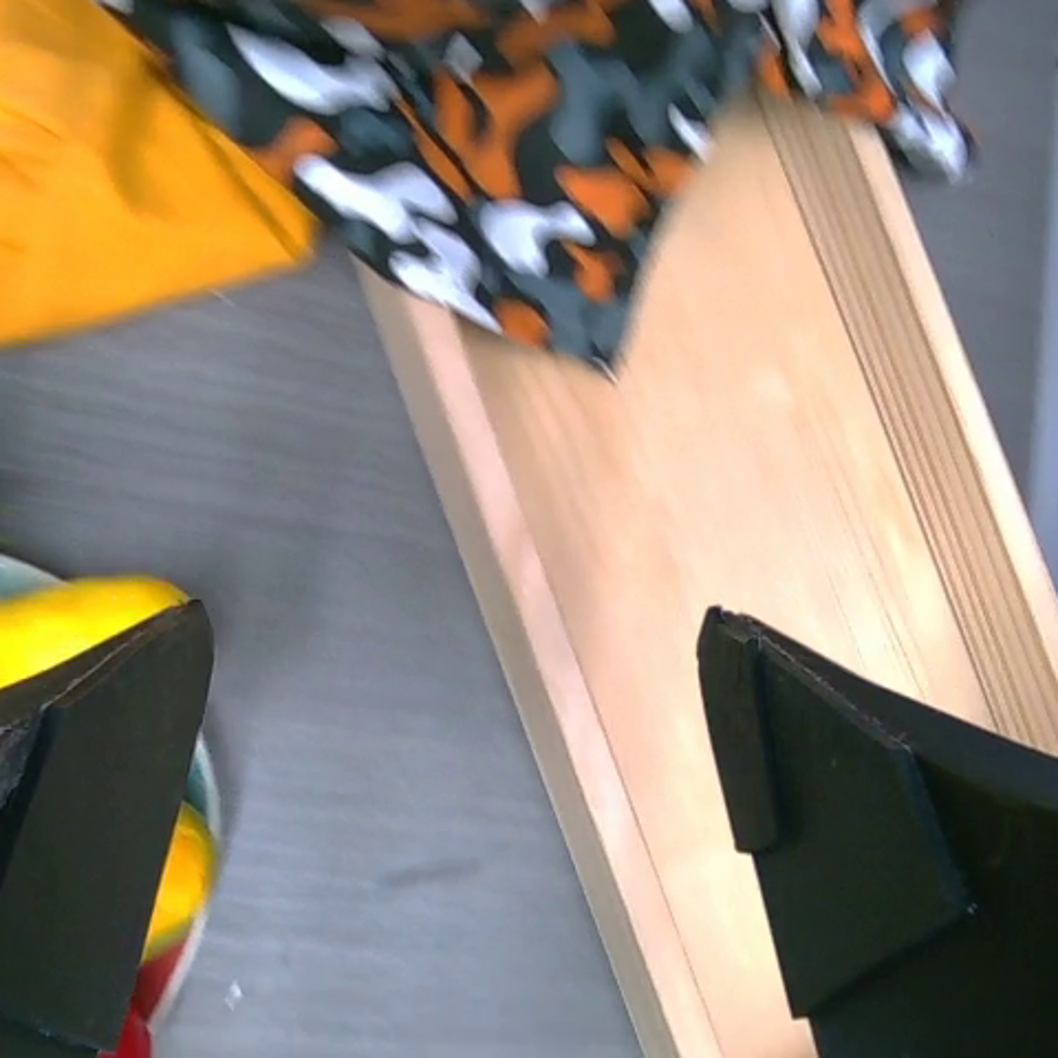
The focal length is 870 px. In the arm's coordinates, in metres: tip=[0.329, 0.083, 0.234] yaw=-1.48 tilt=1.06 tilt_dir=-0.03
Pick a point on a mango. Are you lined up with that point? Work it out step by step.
Mango: at (7, 640)
Going straight down, the gripper lands at: (358, 658)
Error right in the image ≈ -0.112 m
Error up in the image ≈ 0.002 m
Image right, in the arm's axes = (cos(yaw), sin(yaw)) = (cos(-1.48), sin(-1.48)) = (0.091, -0.996)
Image up, in the arm's axes = (-sin(yaw), cos(yaw)) = (0.996, 0.091)
Move = error right * image right + error up * image up = -0.112 * (0.091, -0.996) + 0.002 * (0.996, 0.091) = (-0.008, 0.112) m
New position = tip + move = (0.329, 0.083) + (-0.008, 0.112) = (0.321, 0.195) m
Distance to move = sqrt((-0.008)^2 + 0.112^2) = 0.112 m
Lined up (within 0.02 m)? 0.112 >= 0.02, so no
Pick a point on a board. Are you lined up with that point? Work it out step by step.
Board: at (757, 552)
Going straight down, the gripper lands at: (358, 658)
Error right in the image ≈ 0.182 m
Error up in the image ≈ 0.051 m
Image right, in the arm's axes = (cos(yaw), sin(yaw)) = (cos(-1.48), sin(-1.48)) = (0.091, -0.996)
Image up, in the arm's axes = (-sin(yaw), cos(yaw)) = (0.996, 0.091)
Move = error right * image right + error up * image up = 0.182 * (0.091, -0.996) + 0.051 * (0.996, 0.091) = (0.067, -0.177) m
New position = tip + move = (0.329, 0.083) + (0.067, -0.177) = (0.396, -0.094) m
Distance to move = sqrt(0.067^2 + (-0.177)^2) = 0.189 m
Lined up (within 0.02 m)? 0.189 >= 0.02, so no
